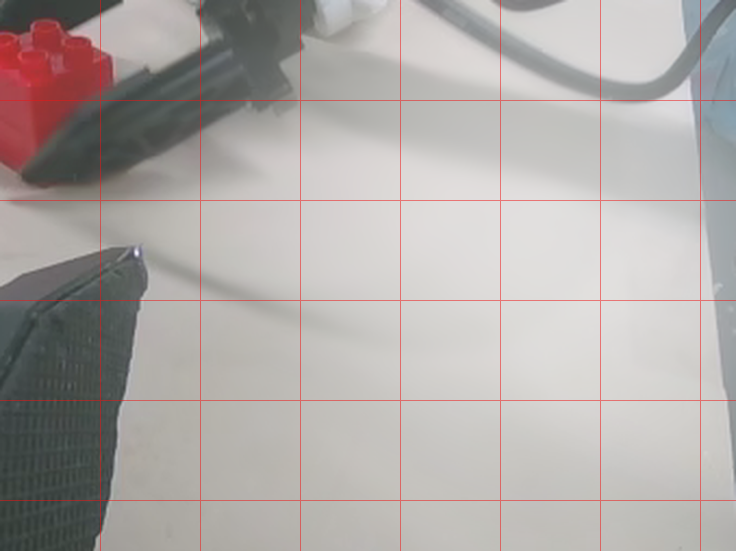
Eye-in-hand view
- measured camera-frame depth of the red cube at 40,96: 241 mm
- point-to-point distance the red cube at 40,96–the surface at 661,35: 308 mm
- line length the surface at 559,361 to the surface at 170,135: 133 mm
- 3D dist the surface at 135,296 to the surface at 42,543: 34 mm
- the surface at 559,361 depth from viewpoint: 235 mm
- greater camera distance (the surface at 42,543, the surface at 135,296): The surface at 135,296
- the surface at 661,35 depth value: 421 mm
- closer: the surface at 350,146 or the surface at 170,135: The surface at 170,135
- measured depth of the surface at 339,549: 183 mm
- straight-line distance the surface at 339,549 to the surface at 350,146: 162 mm
